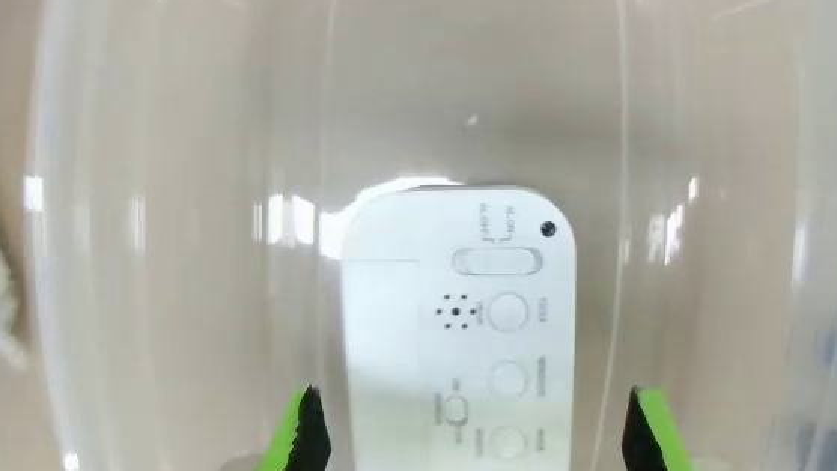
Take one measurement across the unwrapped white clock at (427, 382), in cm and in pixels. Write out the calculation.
True size ≈ 6.9 cm
Edge pixels: (346, 382), (572, 382)
Apparent size = 572 − 346 = 226 px
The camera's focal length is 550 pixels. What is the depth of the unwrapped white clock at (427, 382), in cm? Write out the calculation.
Distance from the camera = focal length × true size / apparent size = 550 × 6.9 / 226 = 16.8 cm
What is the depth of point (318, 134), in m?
0.21
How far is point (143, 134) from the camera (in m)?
0.21
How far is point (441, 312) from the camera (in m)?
0.16
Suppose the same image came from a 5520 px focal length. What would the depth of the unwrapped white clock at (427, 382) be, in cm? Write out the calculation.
Distance from the camera = focal length × true size / apparent size = 5520 × 6.9 / 226 = 168.5 cm
